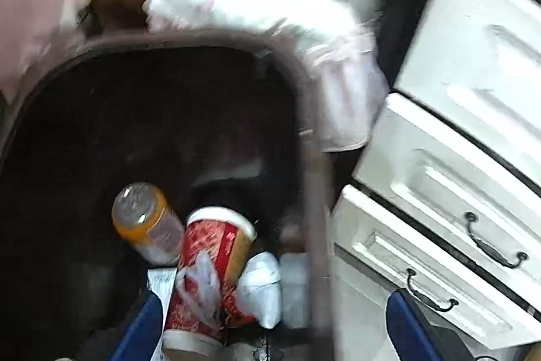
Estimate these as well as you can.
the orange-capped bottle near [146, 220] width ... 0.056 m
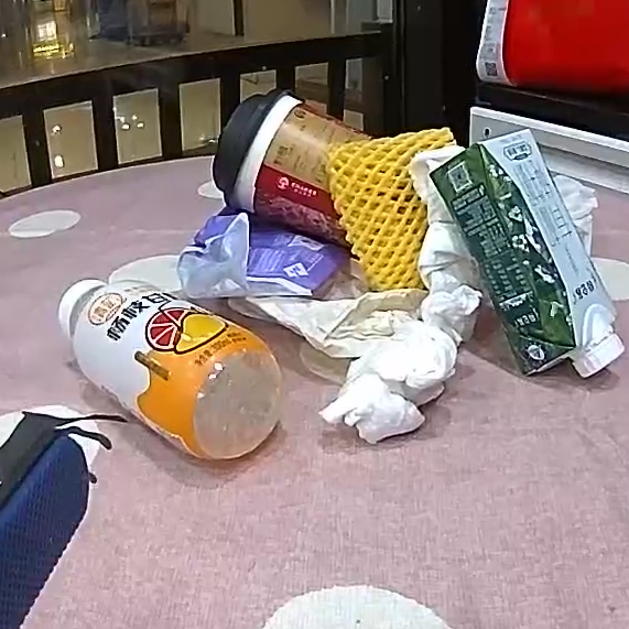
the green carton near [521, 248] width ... 0.057 m
